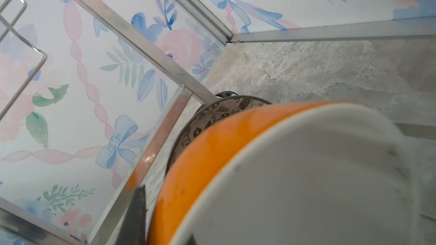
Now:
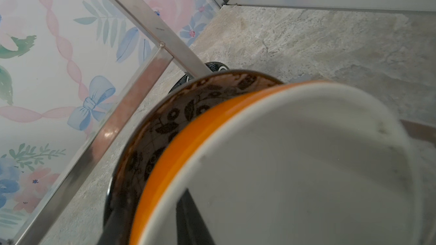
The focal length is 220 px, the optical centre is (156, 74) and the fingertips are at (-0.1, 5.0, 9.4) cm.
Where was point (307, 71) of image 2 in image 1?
[303, 91]
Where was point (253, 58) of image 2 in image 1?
[258, 86]
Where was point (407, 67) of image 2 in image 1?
[375, 80]
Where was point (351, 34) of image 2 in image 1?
[333, 58]
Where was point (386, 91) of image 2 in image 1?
[363, 100]
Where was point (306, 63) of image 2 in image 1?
[301, 85]
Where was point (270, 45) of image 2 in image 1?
[271, 73]
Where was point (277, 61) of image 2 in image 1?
[279, 86]
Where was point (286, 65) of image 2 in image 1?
[286, 88]
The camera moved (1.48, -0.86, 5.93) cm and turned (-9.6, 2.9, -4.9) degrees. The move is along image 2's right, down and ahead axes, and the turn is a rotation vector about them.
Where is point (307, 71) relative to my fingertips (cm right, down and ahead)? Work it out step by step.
In image 1: (303, 91)
Lens distortion: small
Corrected for the turn = (303, 91) rotated by (9.6, -2.9, 4.9) degrees = (287, 66)
Disparity in x = 287 - 307 = -20 px
Pixels from centre = 287 - 156 = 131 px
Depth = (focal length × move right - pixels from centre × move ahead) / disparity = (220 × 1.48 - 131 × 5.93) / (-20) = (325.6 - 776.83) / (-20) = -451.23 / (-20) = 22.6 cm
Right of the camera ≈ 15.7 cm
Down from the camera ≈ -0.3 cm
Offset = (right, down, depth) - fingertips = (15.7, -0.3, 22.6) - (-0.1, 5.0, 9.4) = (15.8, -5.3, 13.2) cm
If I closed now, would that point be between the fingertips? no
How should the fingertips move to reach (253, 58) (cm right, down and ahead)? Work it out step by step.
In image 1: (258, 86)
Lens distortion: small
Corrected for the turn = (258, 86) rotated by (9.6, -2.9, 4.9) degrees = (245, 57)
Disparity in x = 245 - 253 = -8 px, too small to triangulate
Depth ≈ 30.0 cm
Right of the camera ≈ 13.3 cm
Down from the camera ≈ -2.0 cm
Offset = (right, down, depth) - fingertips = (13.3, -2.0, 30.0) - (-0.1, 5.0, 9.4) = (13.4, -7.0, 20.6) cm
If I closed now, would that point be between the fingertips? no
